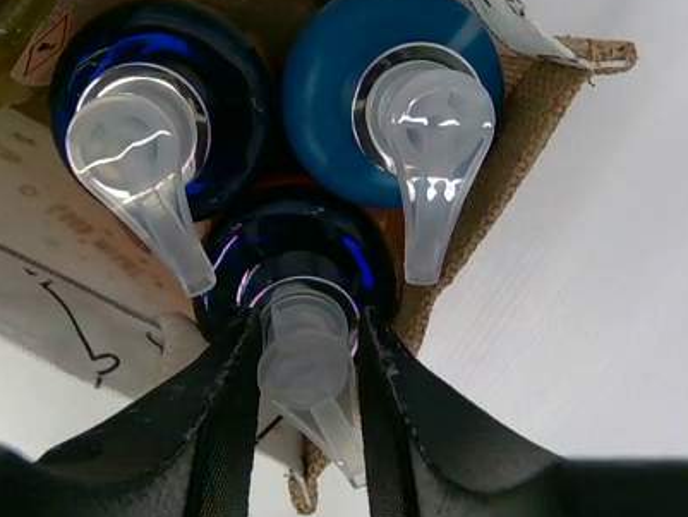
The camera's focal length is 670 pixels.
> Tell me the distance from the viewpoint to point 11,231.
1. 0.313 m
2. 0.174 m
2.
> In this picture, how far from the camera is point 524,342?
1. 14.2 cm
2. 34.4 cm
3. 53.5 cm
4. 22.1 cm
2.
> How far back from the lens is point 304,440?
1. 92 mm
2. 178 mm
2.
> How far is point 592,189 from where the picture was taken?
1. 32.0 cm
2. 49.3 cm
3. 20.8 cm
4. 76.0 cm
1.
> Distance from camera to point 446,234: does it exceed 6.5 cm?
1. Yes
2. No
1.
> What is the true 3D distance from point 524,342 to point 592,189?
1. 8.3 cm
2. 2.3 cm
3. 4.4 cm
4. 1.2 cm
1.
